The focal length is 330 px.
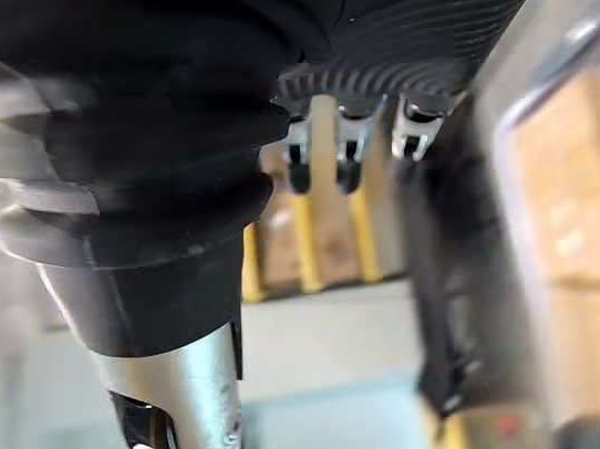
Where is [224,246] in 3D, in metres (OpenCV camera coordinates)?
(-0.018, 0.005, 0.079)

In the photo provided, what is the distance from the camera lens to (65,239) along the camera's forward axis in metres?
0.062

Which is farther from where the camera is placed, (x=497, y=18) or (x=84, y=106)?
(x=497, y=18)

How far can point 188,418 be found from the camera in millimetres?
91

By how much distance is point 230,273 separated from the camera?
0.085 m

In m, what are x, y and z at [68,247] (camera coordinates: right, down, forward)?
(-0.043, 0.004, 0.063)

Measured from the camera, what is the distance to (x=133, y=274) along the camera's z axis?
0.230 feet

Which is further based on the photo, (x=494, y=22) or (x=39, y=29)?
(x=494, y=22)

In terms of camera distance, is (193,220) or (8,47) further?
(193,220)

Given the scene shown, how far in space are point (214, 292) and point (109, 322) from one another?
0.023 meters

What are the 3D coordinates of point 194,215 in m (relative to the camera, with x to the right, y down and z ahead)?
(-0.021, -0.002, 0.068)

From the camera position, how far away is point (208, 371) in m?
0.090

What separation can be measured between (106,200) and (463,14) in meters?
0.075

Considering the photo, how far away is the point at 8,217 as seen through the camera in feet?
0.211

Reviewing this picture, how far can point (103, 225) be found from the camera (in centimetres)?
6.2

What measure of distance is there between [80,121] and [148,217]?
0.065 feet

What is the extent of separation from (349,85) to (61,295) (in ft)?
0.268

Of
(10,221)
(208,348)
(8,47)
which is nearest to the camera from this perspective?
(8,47)

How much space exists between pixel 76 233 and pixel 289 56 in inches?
1.98

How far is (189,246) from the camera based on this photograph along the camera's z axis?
6.8 centimetres

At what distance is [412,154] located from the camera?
0.515 ft

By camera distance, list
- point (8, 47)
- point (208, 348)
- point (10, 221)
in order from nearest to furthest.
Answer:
point (8, 47) → point (10, 221) → point (208, 348)

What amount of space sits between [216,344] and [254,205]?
0.134 feet
